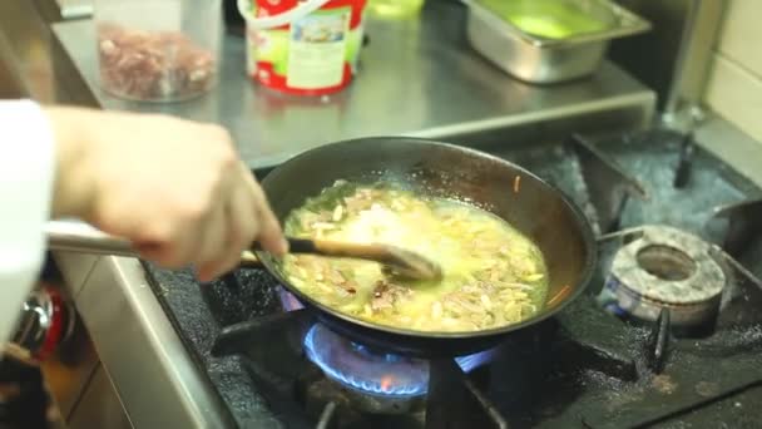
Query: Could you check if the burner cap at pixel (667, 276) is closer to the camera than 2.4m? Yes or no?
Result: yes
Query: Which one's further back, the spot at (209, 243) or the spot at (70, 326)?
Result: spot at (70, 326)
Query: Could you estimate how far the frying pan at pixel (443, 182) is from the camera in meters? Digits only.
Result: 1.35
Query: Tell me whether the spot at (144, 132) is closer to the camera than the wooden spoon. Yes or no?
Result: yes
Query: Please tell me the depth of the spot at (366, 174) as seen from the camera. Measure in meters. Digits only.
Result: 1.34
